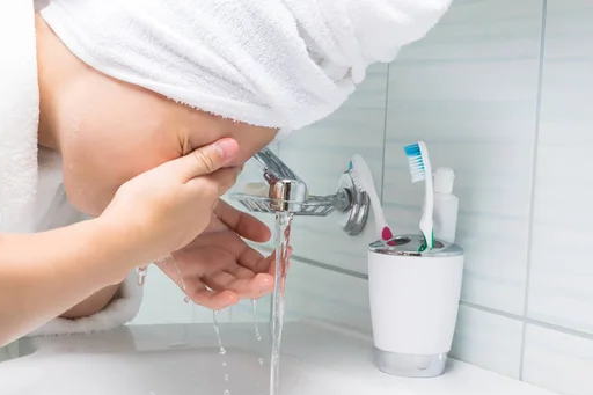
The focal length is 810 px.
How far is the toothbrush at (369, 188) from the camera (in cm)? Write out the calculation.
Edges: (354, 155), (387, 240)
Real span across the view: about 10.2 cm
Span in the image = sqrt((387 - 354)^2 + (240 - 155)^2) = 91 px
Distance = focal length * real span / span in the image = 810 * 10.2 / 91 = 90.8 cm
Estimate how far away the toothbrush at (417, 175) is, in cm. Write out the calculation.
Edges: (415, 142), (432, 248)
Real span across the view: about 10.7 cm
Span in the image = sqrt((432 - 415)^2 + (248 - 142)^2) = 107 px
Distance = focal length * real span / span in the image = 810 * 10.7 / 107 = 81.0 cm
